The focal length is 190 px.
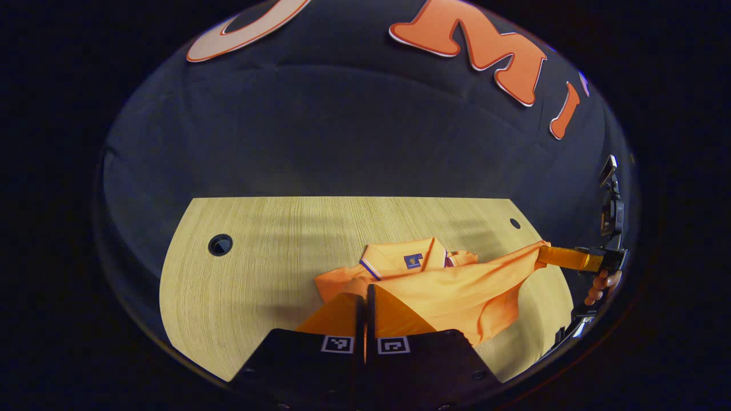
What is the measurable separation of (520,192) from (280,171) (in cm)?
87.5

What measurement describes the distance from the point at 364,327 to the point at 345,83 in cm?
33.3

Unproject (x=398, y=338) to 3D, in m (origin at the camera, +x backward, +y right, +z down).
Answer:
(-0.063, 0.016, 0.067)

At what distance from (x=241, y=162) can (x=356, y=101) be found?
0.863 feet

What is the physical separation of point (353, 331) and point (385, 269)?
235 millimetres

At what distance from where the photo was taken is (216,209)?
1.103 feet

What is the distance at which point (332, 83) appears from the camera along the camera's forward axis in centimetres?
22.0

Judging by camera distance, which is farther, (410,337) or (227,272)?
(227,272)

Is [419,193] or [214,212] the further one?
[419,193]

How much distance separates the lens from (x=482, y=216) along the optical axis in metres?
0.490

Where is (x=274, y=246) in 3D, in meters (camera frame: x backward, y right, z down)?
(-0.304, -0.167, 0.080)

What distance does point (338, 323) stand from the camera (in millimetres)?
83

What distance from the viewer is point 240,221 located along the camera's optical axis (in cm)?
32.8

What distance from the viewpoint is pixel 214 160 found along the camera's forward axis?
279 mm

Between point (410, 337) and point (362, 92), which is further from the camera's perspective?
point (362, 92)

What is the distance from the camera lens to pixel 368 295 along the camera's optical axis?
119 mm

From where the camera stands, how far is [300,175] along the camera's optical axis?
14.50 inches

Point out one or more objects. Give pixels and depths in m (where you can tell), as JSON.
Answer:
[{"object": "collar", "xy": [400, 260], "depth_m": 0.325}, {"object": "table", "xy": [257, 257], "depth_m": 0.277}, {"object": "orange shirt", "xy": [451, 285]}]
